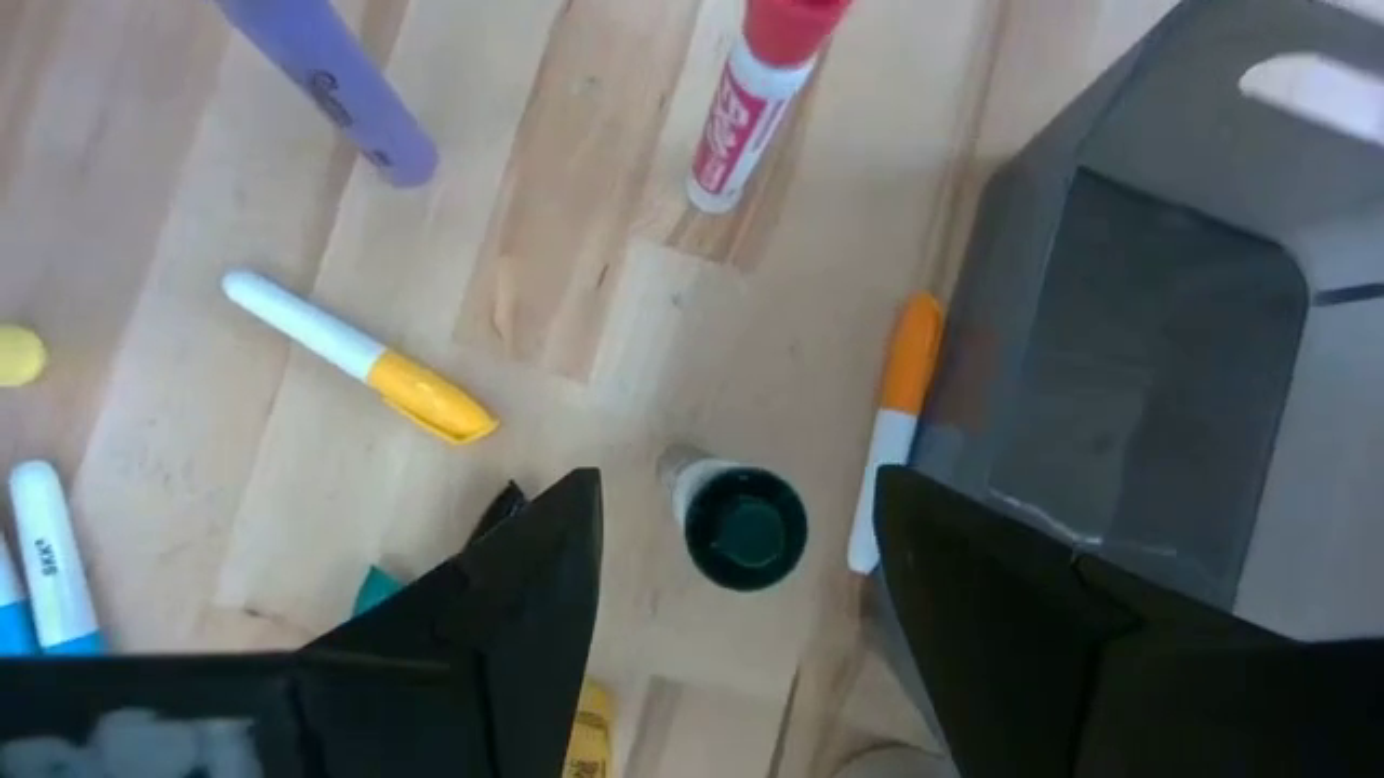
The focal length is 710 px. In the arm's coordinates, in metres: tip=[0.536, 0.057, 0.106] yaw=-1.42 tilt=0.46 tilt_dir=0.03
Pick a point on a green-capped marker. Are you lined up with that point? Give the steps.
Green-capped marker: at (749, 530)
Spot straight below the gripper: (756, 506)
Offset right in the image ≈ -0.001 m
Offset up in the image ≈ -0.003 m
Image right, in the arm's axes = (cos(yaw), sin(yaw)) = (cos(-1.42), sin(-1.42)) = (0.150, -0.989)
Image up, in the arm's axes = (-sin(yaw), cos(yaw)) = (0.989, 0.150)
Move = offset right × image right + offset up × image up = -0.001 × (0.150, -0.989) + (-0.003) × (0.989, 0.150) = (-0.003, 0.001) m
Target = tip + move = (0.536, 0.057) + (-0.003, 0.001) = (0.533, 0.058) m
Distance to move = √((-0.003)² + 0.001²) = 0.003 m
Lined up (within 0.02 m)? 0.003 < 0.02, so yes
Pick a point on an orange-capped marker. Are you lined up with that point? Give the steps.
Orange-capped marker: at (898, 422)
Spot straight below the gripper: (756, 506)
Offset right in the image ≈ 0.060 m
Offset up in the image ≈ 0.017 m
Image right, in the arm's axes = (cos(yaw), sin(yaw)) = (cos(-1.42), sin(-1.42)) = (0.150, -0.989)
Image up, in the arm's axes = (-sin(yaw), cos(yaw)) = (0.989, 0.150)
Move = offset right × image right + offset up × image up = 0.060 × (0.150, -0.989) + 0.017 × (0.989, 0.150) = (0.026, -0.057) m
Target = tip + move = (0.536, 0.057) + (0.026, -0.057) = (0.562, 0.000) m
Distance to move = √(0.026² + (-0.057)²) = 0.063 m
Lined up (within 0.02 m)? 0.063 ≥ 0.02, so no
